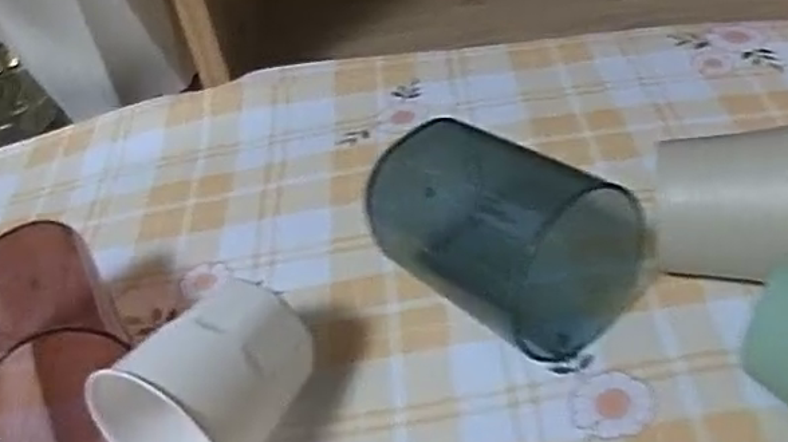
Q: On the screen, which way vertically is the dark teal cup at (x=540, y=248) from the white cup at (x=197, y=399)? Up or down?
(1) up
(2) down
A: (1)
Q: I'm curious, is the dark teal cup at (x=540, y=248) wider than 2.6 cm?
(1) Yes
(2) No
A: (1)
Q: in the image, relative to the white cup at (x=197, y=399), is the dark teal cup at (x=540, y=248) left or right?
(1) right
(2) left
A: (1)
